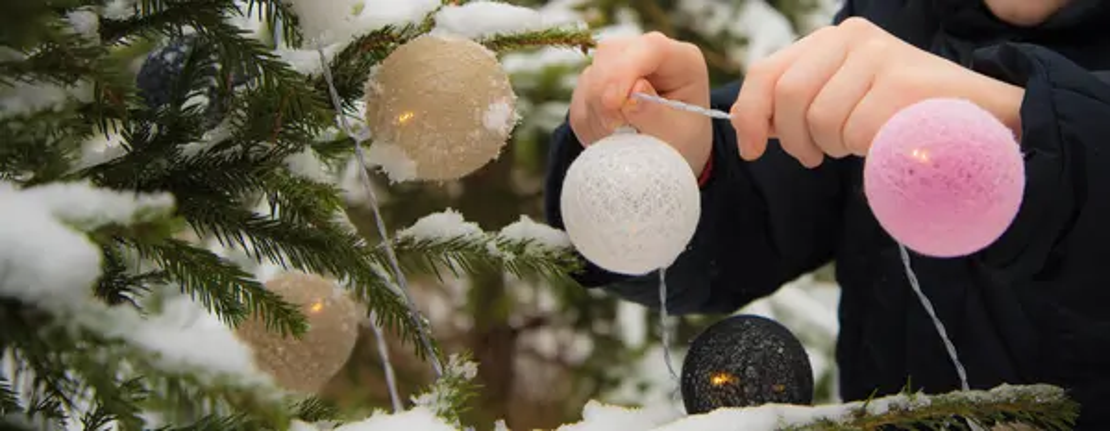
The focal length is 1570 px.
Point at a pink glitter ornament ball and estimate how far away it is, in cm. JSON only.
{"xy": [944, 178], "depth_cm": 60.7}
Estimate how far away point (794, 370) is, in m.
0.734
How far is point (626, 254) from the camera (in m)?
0.699
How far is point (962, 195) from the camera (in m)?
0.606
